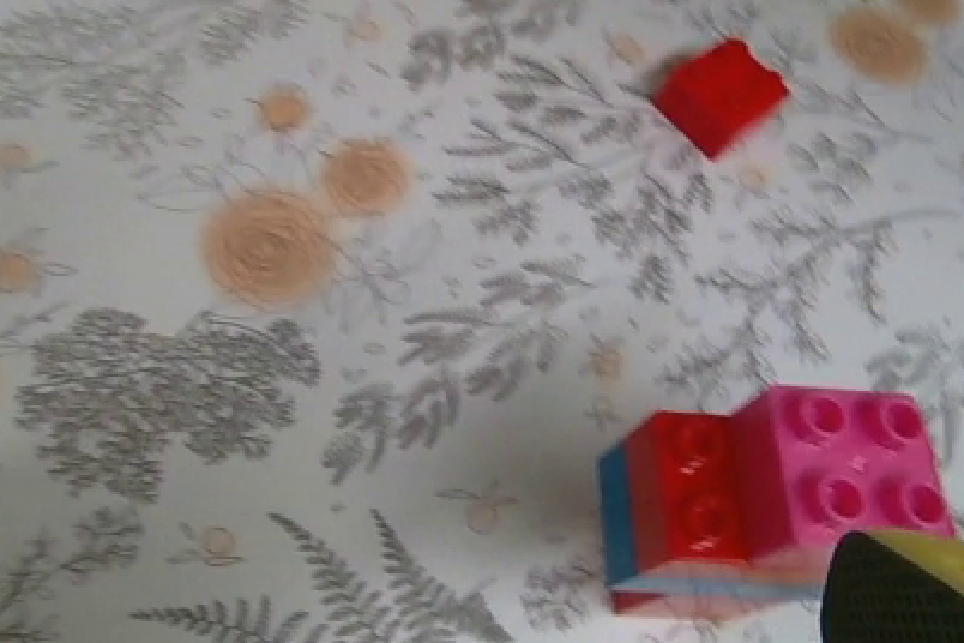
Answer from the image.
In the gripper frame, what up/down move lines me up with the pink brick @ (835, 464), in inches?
down by 1.8

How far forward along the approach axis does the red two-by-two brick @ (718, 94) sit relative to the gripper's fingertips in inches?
9.7

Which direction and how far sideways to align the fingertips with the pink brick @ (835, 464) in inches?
right by 3.6

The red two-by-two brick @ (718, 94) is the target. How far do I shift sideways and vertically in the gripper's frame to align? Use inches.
right by 4.9 and down by 1.0

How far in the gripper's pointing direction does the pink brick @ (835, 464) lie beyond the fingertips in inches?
2.9

